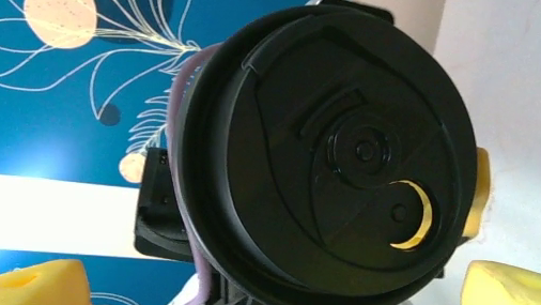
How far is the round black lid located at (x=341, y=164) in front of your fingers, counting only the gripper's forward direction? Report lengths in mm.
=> About 19 millimetres.
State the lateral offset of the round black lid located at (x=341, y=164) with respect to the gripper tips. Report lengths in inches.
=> About 0.6 inches to the right.
